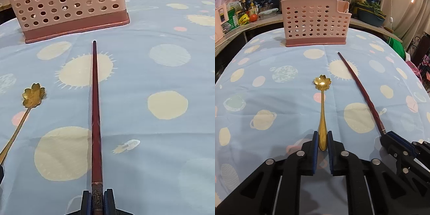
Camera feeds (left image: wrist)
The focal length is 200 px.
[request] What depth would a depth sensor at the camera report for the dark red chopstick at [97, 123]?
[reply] I'd estimate 16.1 cm.
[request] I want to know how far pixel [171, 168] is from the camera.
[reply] Maybe 12.7 cm.
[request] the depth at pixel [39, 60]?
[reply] The camera is 26.6 cm from pixel [39, 60].
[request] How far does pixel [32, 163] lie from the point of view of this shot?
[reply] Depth: 14.7 cm.
